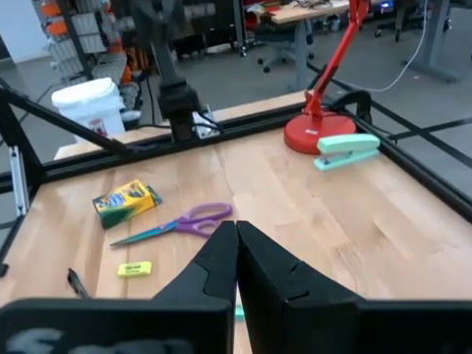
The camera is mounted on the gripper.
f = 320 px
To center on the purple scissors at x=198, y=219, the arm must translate left.
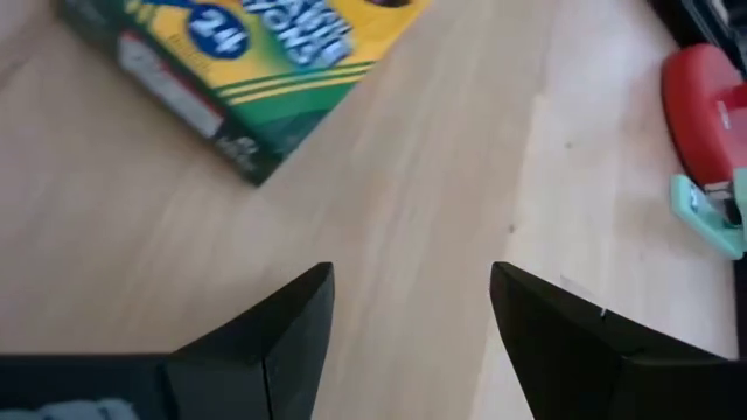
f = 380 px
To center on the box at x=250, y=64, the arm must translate left.
